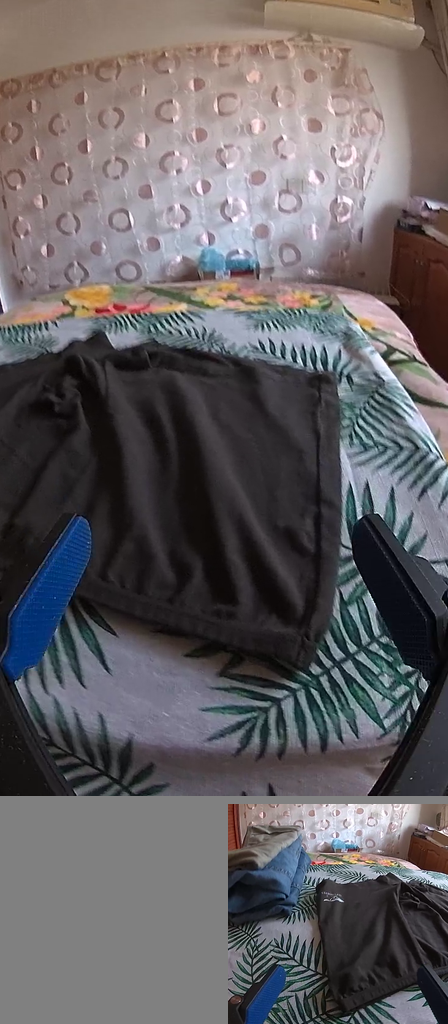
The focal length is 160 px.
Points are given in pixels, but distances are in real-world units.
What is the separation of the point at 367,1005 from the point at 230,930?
231mm

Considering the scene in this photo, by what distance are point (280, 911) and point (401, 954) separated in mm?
190

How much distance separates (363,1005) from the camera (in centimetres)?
14.1

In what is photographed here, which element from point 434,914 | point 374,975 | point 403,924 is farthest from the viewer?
point 434,914

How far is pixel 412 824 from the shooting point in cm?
177.5

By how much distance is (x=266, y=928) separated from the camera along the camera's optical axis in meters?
0.226

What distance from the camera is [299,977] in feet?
0.544

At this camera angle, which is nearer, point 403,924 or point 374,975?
point 374,975

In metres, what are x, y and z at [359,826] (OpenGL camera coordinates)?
(0.249, 1.118, -1.797)

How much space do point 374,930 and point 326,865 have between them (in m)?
0.280

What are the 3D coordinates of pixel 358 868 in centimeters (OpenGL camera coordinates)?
(5.3, 12.4, -42.3)

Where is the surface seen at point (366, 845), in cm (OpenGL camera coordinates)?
(36.2, 90.2, -193.7)

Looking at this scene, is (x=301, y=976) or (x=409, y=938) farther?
(x=409, y=938)

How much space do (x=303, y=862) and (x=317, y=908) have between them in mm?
140

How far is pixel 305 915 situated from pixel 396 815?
2.100m

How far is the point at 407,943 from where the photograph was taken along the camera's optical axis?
0.652 feet

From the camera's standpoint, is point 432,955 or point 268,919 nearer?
point 432,955

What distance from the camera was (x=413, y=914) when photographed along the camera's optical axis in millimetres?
258

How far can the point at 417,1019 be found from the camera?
122 millimetres

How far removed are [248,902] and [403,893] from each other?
287 millimetres

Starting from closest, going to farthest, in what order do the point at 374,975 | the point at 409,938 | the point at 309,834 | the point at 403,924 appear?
the point at 374,975 < the point at 409,938 < the point at 403,924 < the point at 309,834

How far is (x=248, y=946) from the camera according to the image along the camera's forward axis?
0.642 ft

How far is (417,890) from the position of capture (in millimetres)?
304
